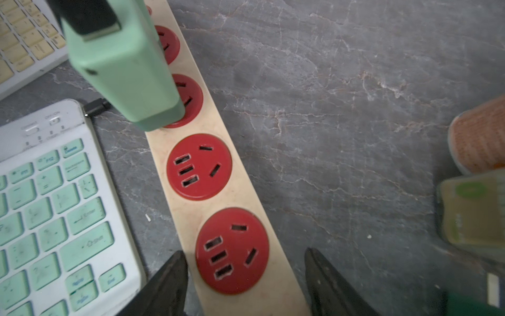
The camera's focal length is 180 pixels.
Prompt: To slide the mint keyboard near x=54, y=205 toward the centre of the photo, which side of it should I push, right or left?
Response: left

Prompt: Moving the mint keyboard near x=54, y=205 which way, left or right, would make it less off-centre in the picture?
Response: right

